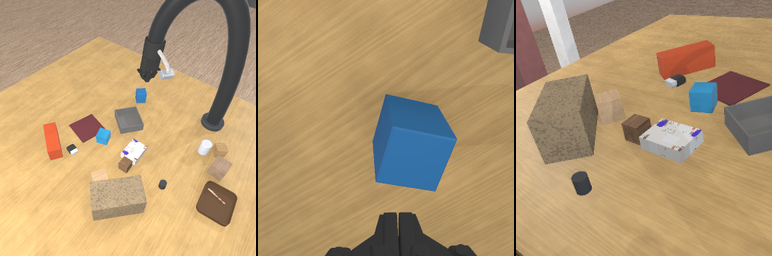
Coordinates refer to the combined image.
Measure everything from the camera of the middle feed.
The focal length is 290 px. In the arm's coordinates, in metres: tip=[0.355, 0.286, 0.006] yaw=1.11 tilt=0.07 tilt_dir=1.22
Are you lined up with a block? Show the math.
Block: at (411, 144)
Spot straight below the gripper: (387, 165)
Gap right in the image ≈ 0.014 m
Gap up in the image ≈ 0.015 m
Image right, in the arm's axes = (cos(yaw), sin(yaw)) = (cos(1.11), sin(1.11)) = (0.445, 0.896)
Image up, in the arm's axes = (-sin(yaw), cos(yaw)) = (-0.896, 0.445)
Move = gap right × image right + gap up × image up = 0.014 × (0.445, 0.896) + 0.015 × (-0.896, 0.445) = (-0.007, 0.019) m
Goal = tip + move = (0.355, 0.286) + (-0.007, 0.019) = (0.348, 0.305) m
Length of the move = √((-0.007)² + 0.019²) = 0.02025 m
Lined up (within 0.02 m)? 0.02025 ≥ 0.02, so no
